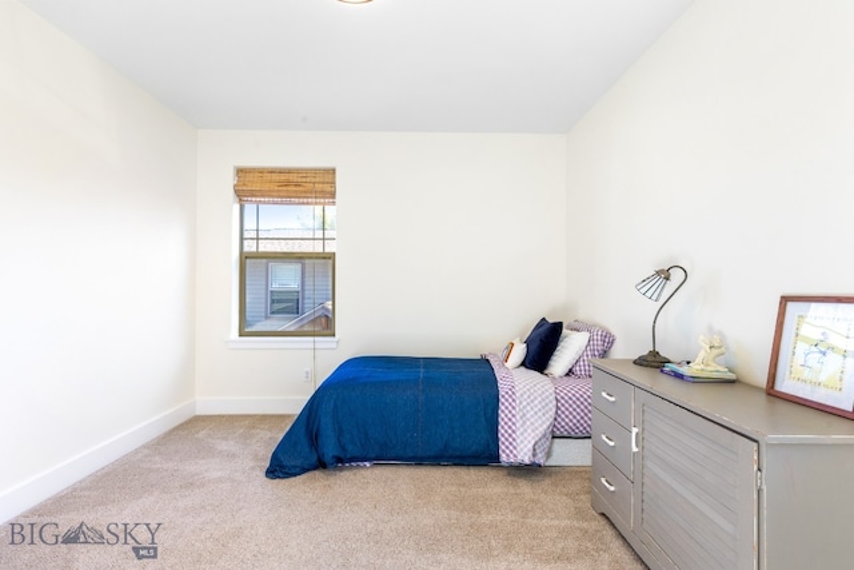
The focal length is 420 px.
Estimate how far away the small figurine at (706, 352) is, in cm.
169.3
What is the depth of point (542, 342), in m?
2.939
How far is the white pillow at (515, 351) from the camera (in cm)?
300.6
